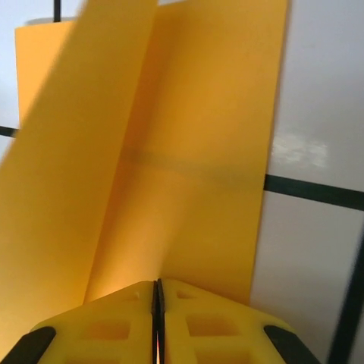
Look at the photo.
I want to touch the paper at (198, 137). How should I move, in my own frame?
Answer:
1.0 centimetres right, 4.8 centimetres up and 0.9 centimetres forward to get there.
